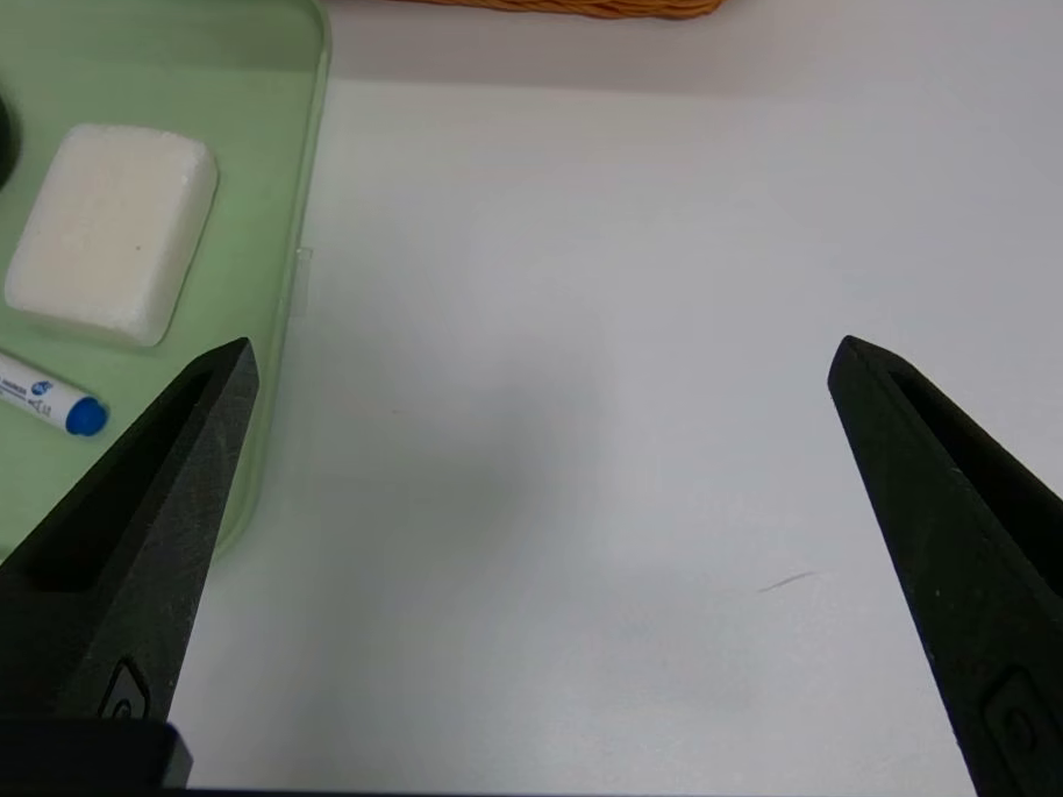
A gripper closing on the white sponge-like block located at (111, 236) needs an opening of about 6.3 centimeters.
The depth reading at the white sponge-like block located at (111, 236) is 28.9 centimeters.
